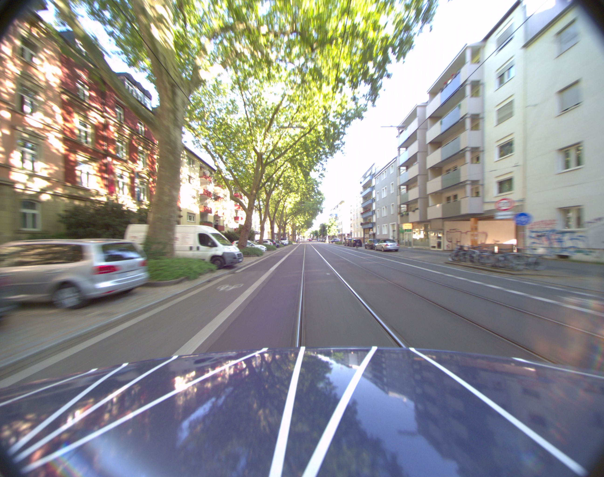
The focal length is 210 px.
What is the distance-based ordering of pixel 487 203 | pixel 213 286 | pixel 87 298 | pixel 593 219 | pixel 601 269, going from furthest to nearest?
pixel 487 203 → pixel 593 219 → pixel 601 269 → pixel 213 286 → pixel 87 298

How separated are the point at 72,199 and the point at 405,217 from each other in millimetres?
33381

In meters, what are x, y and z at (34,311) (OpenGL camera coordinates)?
(-6.65, -1.74, -5.24)

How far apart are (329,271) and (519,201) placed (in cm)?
1523

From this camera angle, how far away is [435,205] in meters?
23.1

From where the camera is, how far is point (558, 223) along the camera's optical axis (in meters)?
12.6

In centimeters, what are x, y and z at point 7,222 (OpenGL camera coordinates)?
(-1630, 101, -1170)

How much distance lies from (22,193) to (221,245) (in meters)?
12.9

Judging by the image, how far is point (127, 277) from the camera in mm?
5679

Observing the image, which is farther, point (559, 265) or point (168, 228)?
point (559, 265)

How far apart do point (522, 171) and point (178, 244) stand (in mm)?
22603

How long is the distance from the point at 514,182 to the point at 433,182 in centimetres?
753

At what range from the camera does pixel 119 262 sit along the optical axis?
5.55 metres

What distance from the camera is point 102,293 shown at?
5.00 m

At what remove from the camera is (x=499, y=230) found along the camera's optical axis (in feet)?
74.9

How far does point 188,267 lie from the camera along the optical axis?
9.20 metres

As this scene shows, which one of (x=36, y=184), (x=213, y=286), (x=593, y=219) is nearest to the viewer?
(x=213, y=286)

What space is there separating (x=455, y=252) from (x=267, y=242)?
83.6 feet

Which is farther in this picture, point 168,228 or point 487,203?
point 487,203

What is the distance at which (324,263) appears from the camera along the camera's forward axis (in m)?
13.6

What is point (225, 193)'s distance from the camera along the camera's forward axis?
148 feet

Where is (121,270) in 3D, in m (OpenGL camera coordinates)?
(-4.69, -0.78, -5.48)

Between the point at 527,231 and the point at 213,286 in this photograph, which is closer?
the point at 213,286
